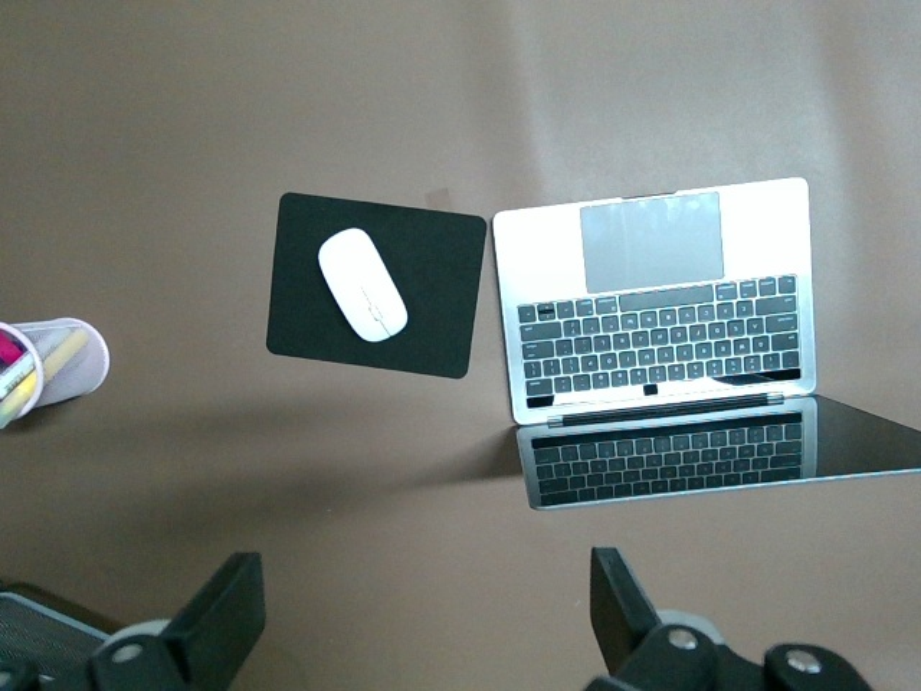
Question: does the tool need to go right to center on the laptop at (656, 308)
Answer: Yep

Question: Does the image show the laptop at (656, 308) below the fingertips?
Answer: Nope

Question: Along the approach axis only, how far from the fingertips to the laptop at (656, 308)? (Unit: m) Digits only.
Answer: 0.390

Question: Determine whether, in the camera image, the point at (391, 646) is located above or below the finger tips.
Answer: Below

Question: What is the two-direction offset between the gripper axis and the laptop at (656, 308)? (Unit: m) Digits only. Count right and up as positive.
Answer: (0.198, 0.070)

